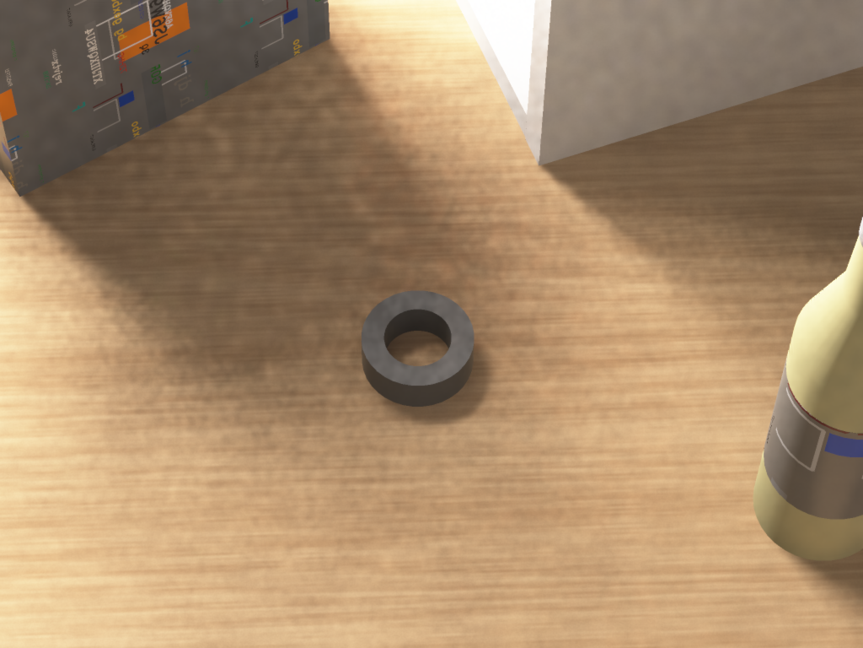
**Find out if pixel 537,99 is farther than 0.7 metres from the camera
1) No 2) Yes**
2)

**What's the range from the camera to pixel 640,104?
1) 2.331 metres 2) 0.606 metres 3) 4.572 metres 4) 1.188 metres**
4)

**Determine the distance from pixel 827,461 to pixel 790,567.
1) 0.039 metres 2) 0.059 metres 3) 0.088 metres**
3)

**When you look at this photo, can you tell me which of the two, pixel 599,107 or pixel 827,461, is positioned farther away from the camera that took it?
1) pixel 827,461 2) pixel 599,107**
2)

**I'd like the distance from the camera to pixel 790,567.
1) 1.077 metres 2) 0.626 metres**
1)

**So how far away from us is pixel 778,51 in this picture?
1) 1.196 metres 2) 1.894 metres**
1)

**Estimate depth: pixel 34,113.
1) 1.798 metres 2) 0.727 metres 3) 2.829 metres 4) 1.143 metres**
4)

